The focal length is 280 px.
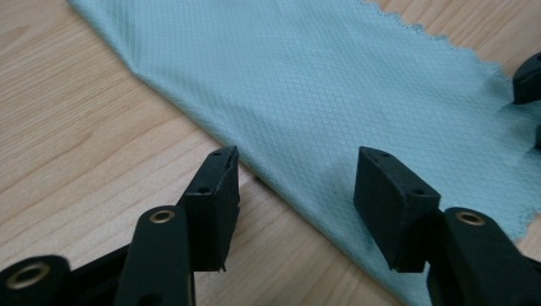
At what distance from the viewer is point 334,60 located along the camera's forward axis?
144 millimetres

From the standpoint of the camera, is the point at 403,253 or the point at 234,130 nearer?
the point at 403,253

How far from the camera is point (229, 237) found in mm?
82

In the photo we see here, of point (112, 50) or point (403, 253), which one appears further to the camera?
point (112, 50)

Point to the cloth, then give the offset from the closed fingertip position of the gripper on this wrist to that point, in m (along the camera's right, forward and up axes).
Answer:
[332, 82], offset (0.021, 0.024, 0.043)

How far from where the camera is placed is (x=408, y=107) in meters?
0.130

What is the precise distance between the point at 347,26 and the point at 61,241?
170 mm

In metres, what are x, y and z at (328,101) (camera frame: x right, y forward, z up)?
(0.027, 0.132, 0.025)

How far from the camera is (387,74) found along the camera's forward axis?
138 mm

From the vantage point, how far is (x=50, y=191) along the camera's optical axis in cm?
11.3

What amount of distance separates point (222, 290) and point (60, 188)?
8.0 cm

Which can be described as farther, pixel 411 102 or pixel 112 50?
pixel 112 50

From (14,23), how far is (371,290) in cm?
23.2

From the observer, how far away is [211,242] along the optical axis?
7.1 cm

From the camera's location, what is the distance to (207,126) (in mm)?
126

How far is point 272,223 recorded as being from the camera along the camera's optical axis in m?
0.106

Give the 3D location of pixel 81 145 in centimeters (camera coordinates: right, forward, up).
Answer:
(-8.5, 12.3, 0.3)

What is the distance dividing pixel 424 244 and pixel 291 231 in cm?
4.8
